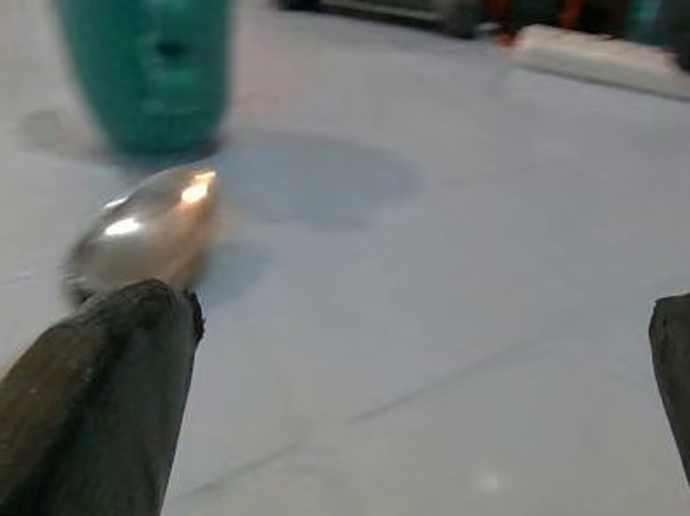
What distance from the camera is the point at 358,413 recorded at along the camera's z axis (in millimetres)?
174

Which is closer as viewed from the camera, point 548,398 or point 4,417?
point 4,417

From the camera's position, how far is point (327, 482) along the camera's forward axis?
15.3cm

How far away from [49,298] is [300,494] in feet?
0.337

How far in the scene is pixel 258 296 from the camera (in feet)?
0.713

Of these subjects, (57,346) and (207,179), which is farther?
(207,179)

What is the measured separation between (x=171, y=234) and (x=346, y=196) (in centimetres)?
9.6

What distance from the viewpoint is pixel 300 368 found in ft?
0.616

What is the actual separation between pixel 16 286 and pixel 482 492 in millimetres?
147

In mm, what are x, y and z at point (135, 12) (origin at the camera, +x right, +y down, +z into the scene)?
(-78, -91, 268)

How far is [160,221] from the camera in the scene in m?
0.213

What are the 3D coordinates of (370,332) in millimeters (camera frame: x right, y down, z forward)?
(8, 22, 205)

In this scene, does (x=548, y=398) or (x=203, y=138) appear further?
(x=203, y=138)

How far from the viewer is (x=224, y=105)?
0.306 meters

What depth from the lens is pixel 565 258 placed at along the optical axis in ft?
0.854

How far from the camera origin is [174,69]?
0.915 feet

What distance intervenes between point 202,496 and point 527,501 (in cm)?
7.2
